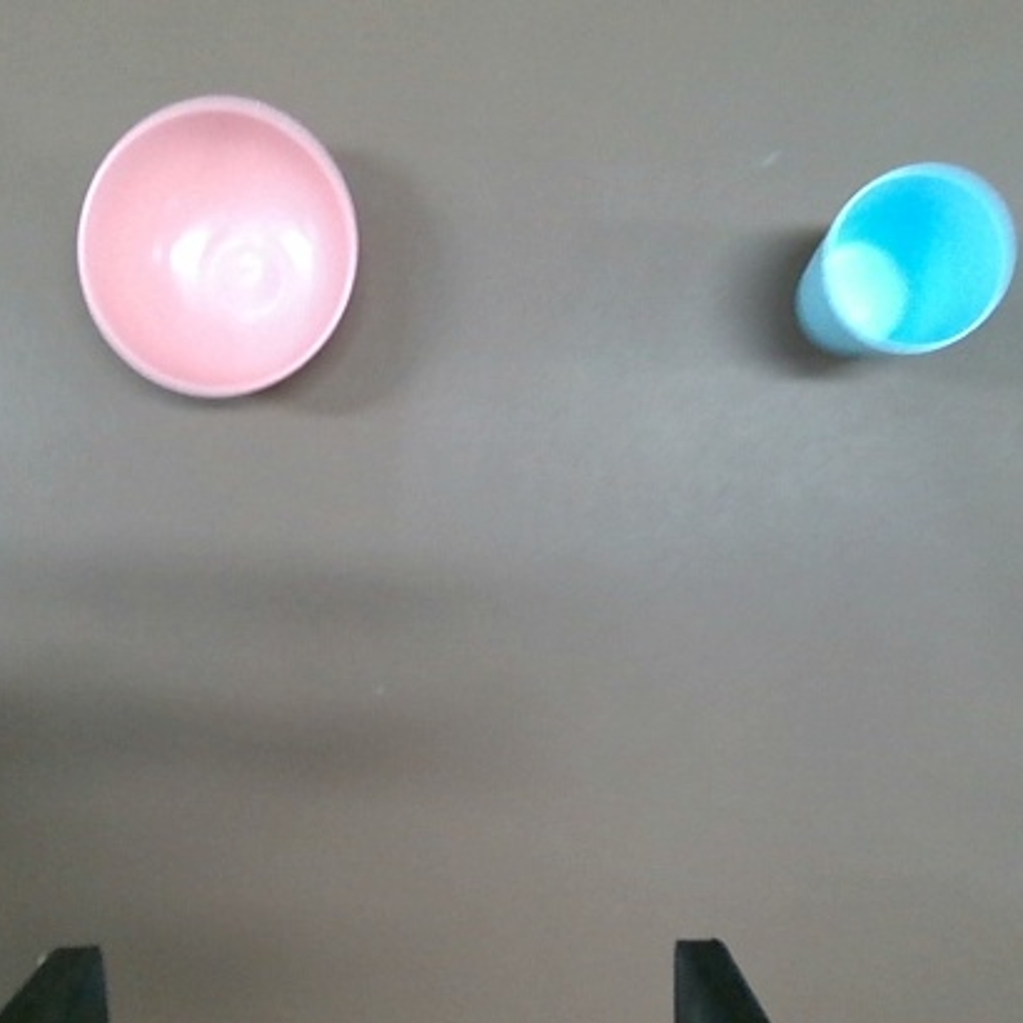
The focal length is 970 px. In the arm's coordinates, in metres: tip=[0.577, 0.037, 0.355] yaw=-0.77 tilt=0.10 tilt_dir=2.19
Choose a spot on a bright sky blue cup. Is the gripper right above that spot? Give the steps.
Bright sky blue cup: pixel (914, 260)
Going straight down, the gripper lands at: (494, 647)
Offset right in the image ≈ 0.207 m
Offset up in the image ≈ 0.194 m
Image right, in the arm's axes = (cos(yaw), sin(yaw)) = (cos(-0.77), sin(-0.77)) = (0.718, -0.696)
Image up, in the arm's axes = (-sin(yaw), cos(yaw)) = (0.696, 0.718)
Move = offset right * image right + offset up * image up = 0.207 * (0.718, -0.696) + 0.194 * (0.696, 0.718) = (0.284, -0.005) m
Target = tip + move = (0.577, 0.037) + (0.284, -0.005) = (0.861, 0.032) m
Distance to move = sqrt(0.284^2 + (-0.005)^2) = 0.284 m
Lined up (within 0.02 m)? 0.284 >= 0.02, so no
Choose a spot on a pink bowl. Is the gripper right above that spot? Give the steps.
Pink bowl: pixel (215, 248)
Going straight down, the gripper lands at: (494, 647)
Offset right in the image ≈ -0.143 m
Offset up in the image ≈ 0.211 m
Image right, in the arm's axes = (cos(yaw), sin(yaw)) = (cos(-0.77), sin(-0.77)) = (0.718, -0.696)
Image up, in the arm's axes = (-sin(yaw), cos(yaw)) = (0.696, 0.718)
Move = offset right * image right + offset up * image up = -0.143 * (0.718, -0.696) + 0.211 * (0.696, 0.718) = (0.044, 0.251) m
Target = tip + move = (0.577, 0.037) + (0.044, 0.251) = (0.621, 0.288) m
Distance to move = sqrt(0.044^2 + 0.251^2) = 0.255 m
Lined up (within 0.02 m)? 0.255 >= 0.02, so no
